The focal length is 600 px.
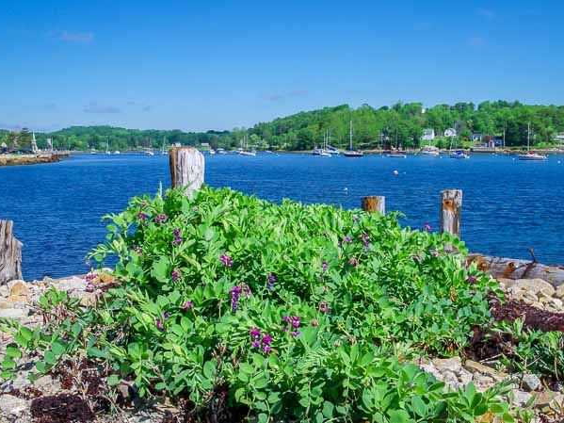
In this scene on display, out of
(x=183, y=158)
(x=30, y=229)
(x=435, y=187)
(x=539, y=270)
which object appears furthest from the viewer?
(x=435, y=187)

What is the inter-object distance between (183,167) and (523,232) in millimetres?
22352

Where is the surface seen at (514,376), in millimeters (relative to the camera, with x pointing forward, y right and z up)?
(5176, 2053, -1455)

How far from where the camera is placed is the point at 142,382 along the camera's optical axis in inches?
187

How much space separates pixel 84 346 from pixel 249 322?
1.73m

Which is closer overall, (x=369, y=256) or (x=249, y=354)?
(x=249, y=354)

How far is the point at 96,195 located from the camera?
50938mm

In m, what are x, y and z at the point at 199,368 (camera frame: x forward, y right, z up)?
(4.42, -0.61, -1.16)

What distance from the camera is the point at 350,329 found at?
5110mm

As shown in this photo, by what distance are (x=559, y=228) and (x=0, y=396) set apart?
27.4 metres

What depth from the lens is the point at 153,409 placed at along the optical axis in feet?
16.1

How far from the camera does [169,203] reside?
6.36 m

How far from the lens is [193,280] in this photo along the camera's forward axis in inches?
215

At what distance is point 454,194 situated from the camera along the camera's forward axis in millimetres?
11607

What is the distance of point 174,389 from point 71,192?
175ft

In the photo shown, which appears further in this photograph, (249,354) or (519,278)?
(519,278)

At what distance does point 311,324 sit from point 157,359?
1.20m

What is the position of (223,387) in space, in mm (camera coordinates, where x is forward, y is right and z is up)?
(4566, -442, -1340)

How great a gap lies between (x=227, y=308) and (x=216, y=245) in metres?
0.61

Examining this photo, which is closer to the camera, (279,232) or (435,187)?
(279,232)

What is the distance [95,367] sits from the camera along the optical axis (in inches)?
215

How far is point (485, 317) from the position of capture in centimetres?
578

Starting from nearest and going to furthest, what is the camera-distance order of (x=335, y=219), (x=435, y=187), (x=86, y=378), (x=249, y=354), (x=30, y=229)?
(x=249, y=354), (x=86, y=378), (x=335, y=219), (x=30, y=229), (x=435, y=187)
